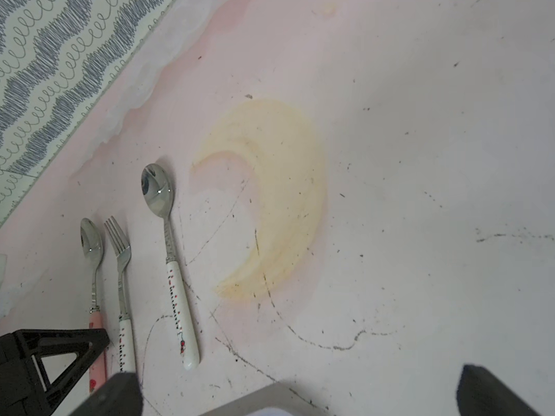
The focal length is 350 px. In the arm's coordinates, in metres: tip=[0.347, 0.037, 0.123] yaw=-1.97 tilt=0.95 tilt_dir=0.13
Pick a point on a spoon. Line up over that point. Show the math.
Spoon: pixel (156, 187)
Spot straight below the gripper: (419, 354)
Offset right in the image ≈ -0.224 m
Offset up in the image ≈ 0.122 m
Image right, in the arm's axes = (cos(yaw), sin(yaw)) = (cos(-1.97), sin(-1.97)) = (-0.389, -0.921)
Image up, in the arm's axes = (-sin(yaw), cos(yaw)) = (0.921, -0.389)
Move = offset right × image right + offset up × image up = -0.224 × (-0.389, -0.921) + 0.122 × (0.921, -0.389) = (0.199, 0.159) m
New position = tip + move = (0.347, 0.037) + (0.199, 0.159) = (0.546, 0.196) m
Length of the move = √(0.199² + 0.159²) = 0.255 m
Lined up already (within 0.02 m)? 0.255 ≥ 0.02, so no
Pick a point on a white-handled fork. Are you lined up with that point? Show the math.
White-handled fork: pixel (118, 238)
Spot straight below the gripper: (419, 354)
Offset right in the image ≈ -0.304 m
Offset up in the image ≈ 0.087 m
Image right, in the arm's axes = (cos(yaw), sin(yaw)) = (cos(-1.97), sin(-1.97)) = (-0.389, -0.921)
Image up, in the arm's axes = (-sin(yaw), cos(yaw)) = (0.921, -0.389)
Move = offset right × image right + offset up × image up = -0.304 × (-0.389, -0.921) + 0.087 × (0.921, -0.389) = (0.198, 0.246) m
New position = tip + move = (0.347, 0.037) + (0.198, 0.246) = (0.545, 0.283) m
Length of the move = √(0.198² + 0.246²) = 0.316 m
Lined up (within 0.02 m)? 0.316 ≥ 0.02, so no
